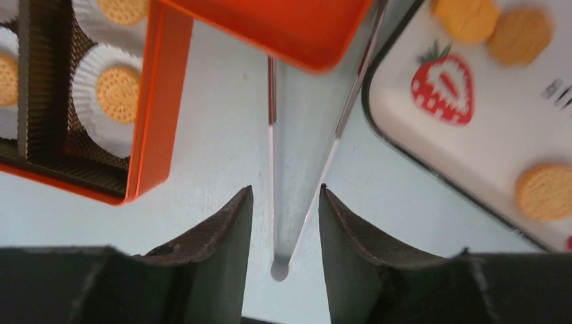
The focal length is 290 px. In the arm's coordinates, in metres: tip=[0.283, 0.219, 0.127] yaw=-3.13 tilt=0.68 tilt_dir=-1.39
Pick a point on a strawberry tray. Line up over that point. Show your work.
Strawberry tray: at (471, 115)
Where the gripper would land: (303, 153)
Gap right in the image ≈ 0.134 m
Gap up in the image ≈ 0.037 m
Image right, in the arm's axes = (cos(yaw), sin(yaw)) = (cos(-3.13), sin(-3.13)) = (-1.000, -0.012)
Image up, in the arm's axes = (-sin(yaw), cos(yaw)) = (0.012, -1.000)
Move = gap right × image right + gap up × image up = 0.134 × (-1.000, -0.012) + 0.037 × (0.012, -1.000) = (-0.134, -0.039) m
Goal = tip + move = (0.283, 0.219) + (-0.134, -0.039) = (0.149, 0.180) m
Length of the move = √((-0.134)² + (-0.039)²) = 0.140 m
Lined up to begin with (within 0.02 m)? 0.140 ≥ 0.02, so no
